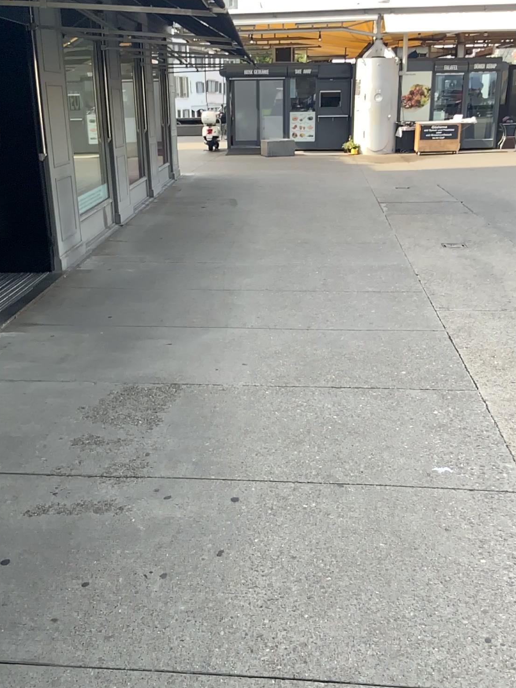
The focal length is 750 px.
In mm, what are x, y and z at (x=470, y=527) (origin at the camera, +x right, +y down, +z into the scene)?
(812, 702, 2843)

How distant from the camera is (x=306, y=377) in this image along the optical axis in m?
4.35

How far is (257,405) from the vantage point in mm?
4008

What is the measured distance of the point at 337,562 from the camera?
8.65 ft

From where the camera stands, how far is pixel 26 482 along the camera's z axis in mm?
3212

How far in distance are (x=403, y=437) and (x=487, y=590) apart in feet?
3.98

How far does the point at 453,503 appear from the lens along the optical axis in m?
3.02

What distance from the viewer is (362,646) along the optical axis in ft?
7.26

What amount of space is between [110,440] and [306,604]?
1.54 m

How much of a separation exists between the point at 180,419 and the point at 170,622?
1609 mm

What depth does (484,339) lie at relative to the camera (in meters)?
4.98

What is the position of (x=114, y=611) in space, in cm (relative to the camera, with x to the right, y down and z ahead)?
(-46, 86, 237)

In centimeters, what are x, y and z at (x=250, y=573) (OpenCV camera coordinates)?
(-3, 79, 257)

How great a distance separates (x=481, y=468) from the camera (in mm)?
3312

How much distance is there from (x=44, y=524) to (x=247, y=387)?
1623 mm

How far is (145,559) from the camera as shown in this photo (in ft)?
8.68
